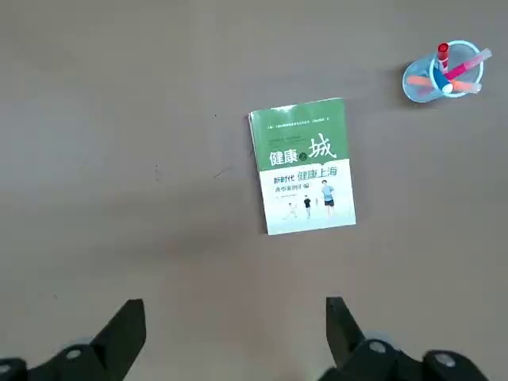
the book distance to camera: 0.574m
width across the book: 0.172m
